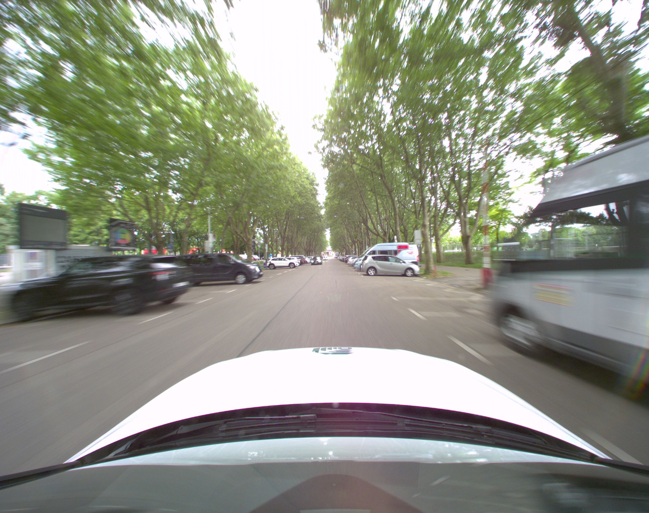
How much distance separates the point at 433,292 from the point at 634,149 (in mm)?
8275

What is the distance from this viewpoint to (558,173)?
3225mm

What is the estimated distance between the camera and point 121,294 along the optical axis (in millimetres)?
7017

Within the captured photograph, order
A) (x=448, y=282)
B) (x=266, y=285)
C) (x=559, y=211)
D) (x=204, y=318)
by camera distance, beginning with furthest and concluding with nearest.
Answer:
(x=448, y=282)
(x=266, y=285)
(x=204, y=318)
(x=559, y=211)

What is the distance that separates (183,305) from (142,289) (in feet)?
5.02

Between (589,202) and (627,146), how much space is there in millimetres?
599

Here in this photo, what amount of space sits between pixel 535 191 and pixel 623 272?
4.73 feet

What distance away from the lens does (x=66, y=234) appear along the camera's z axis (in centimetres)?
1771

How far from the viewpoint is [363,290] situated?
35.6 ft

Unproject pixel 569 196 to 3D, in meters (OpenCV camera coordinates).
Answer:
(3.04, -0.74, 3.08)

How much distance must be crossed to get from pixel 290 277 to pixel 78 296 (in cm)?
1144

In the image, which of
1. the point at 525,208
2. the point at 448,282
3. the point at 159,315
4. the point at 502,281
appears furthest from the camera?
the point at 448,282

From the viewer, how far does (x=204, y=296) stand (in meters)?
10.3

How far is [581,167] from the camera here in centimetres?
295

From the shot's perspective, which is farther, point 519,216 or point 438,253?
point 438,253

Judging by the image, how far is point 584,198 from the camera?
2.90 m

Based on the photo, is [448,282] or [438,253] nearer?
[448,282]

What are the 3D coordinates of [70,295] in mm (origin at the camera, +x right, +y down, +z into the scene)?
(-7465, 1163, 7023)

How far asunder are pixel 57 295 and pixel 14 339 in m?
2.16

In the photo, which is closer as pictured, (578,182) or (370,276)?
(578,182)

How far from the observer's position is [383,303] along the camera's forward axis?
25.7ft

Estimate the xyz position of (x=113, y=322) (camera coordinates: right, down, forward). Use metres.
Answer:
(-5.62, 1.72, 6.33)

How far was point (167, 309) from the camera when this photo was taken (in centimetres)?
760
